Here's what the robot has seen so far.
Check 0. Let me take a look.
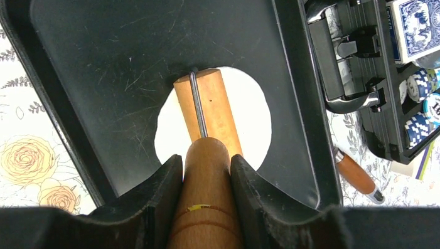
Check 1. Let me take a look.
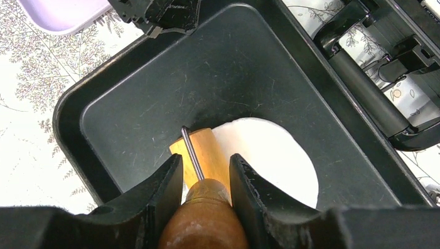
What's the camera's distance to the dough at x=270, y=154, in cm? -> Approximately 24.7 centimeters
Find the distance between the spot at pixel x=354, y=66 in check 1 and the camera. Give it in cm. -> Approximately 24.2 centimeters
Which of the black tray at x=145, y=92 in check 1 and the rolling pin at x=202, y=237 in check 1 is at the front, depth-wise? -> The rolling pin
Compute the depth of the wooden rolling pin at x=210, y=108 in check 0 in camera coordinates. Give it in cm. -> Approximately 21.6 centimeters
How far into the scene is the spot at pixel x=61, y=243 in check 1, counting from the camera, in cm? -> Approximately 3.4 centimeters
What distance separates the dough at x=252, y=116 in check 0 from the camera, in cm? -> Approximately 27.0 centimeters
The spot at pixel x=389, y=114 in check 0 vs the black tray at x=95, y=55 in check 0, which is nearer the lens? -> The black tray at x=95, y=55 in check 0
